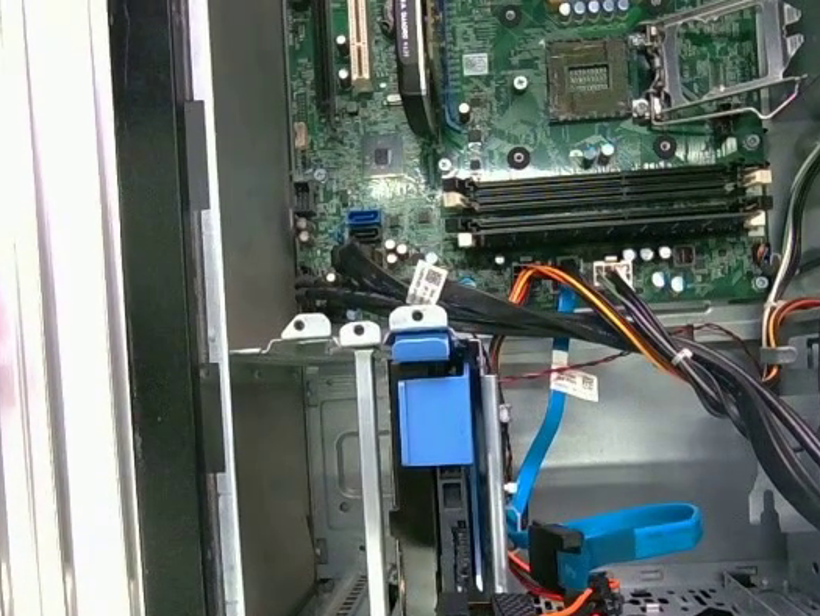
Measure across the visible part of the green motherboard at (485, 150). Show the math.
Physical span ≈ 24.5 cm
Opposite edges: (294, 150), (764, 150)
Span in the image = 764 - 294 = 470 px
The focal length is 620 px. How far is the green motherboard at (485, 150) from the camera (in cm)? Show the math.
Depth = focal length * physical span / span in the image = 620 * 24.5 / 470 = 32.3 cm
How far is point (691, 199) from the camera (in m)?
0.311
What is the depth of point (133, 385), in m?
0.175
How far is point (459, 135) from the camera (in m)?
0.325
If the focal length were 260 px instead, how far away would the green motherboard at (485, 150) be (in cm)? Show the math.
Depth = focal length * physical span / span in the image = 260 * 24.5 / 470 = 13.6 cm
